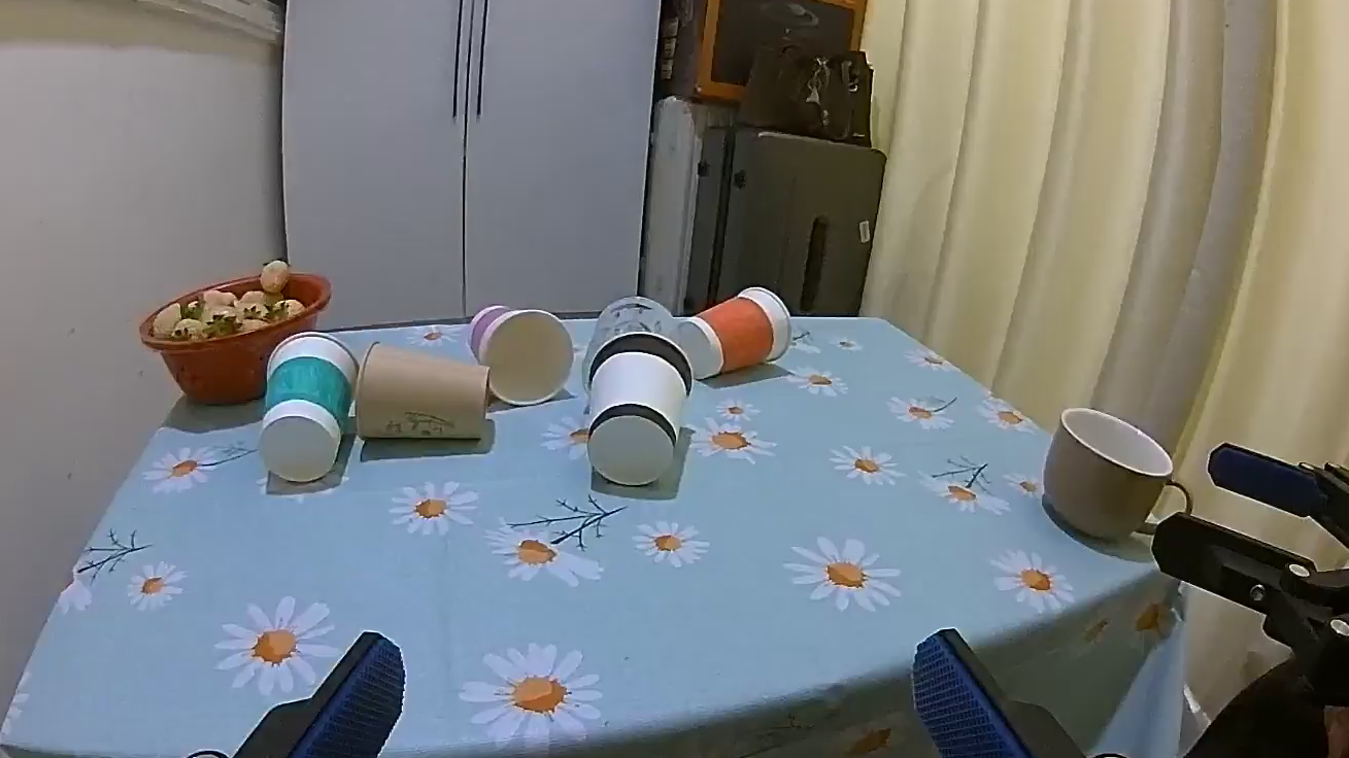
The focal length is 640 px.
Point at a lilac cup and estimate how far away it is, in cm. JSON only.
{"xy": [523, 352], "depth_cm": 47.3}
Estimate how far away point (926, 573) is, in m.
0.35
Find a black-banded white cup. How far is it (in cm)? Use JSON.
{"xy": [639, 417], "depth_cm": 37.8}
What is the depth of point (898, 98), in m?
1.23
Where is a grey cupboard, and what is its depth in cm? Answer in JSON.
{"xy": [474, 31], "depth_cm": 131.3}
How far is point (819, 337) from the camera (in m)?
0.70
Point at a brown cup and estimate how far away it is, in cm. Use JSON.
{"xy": [419, 393], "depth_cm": 40.0}
